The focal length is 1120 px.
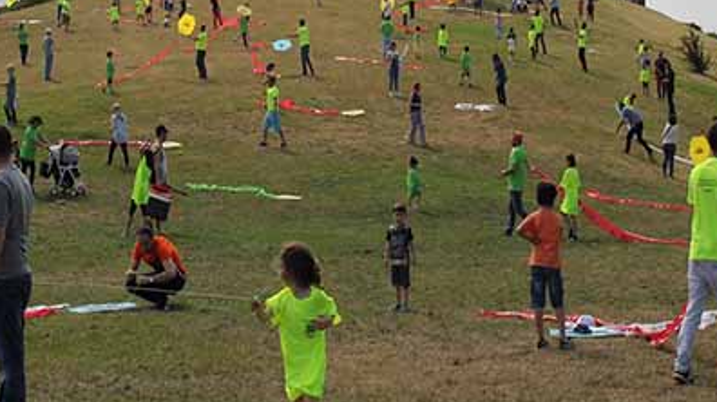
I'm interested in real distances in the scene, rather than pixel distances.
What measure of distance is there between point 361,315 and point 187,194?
1163 centimetres

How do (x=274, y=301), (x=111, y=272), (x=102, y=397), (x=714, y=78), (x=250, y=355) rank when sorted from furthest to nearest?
1. (x=714, y=78)
2. (x=111, y=272)
3. (x=250, y=355)
4. (x=102, y=397)
5. (x=274, y=301)

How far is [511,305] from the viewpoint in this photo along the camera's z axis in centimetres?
1473

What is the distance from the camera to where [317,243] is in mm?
20314

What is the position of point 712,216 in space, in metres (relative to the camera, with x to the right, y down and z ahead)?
(3.10, 0.13, 9.92)

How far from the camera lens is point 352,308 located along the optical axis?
14190 mm

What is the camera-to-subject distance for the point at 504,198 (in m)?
26.4

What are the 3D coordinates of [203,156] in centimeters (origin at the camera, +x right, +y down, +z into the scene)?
(-402, -115, 2911)

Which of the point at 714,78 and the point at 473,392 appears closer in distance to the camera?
the point at 473,392

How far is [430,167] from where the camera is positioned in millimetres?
28977

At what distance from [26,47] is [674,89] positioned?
25.0 m

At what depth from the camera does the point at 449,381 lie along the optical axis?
399 inches

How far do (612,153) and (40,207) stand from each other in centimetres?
1783

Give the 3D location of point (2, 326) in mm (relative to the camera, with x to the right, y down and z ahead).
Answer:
(-2475, 875, 7804)

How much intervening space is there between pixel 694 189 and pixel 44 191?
17383mm

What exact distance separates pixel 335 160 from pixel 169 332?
17.4 metres

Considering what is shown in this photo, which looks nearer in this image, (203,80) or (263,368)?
(263,368)

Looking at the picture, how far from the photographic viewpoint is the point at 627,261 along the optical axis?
19023 mm

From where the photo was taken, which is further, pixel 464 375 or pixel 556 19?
pixel 556 19

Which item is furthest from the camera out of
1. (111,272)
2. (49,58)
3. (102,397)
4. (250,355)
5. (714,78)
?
(714,78)

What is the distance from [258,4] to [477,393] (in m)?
47.9

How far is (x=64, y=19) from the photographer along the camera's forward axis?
49092 millimetres

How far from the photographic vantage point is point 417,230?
2229 cm
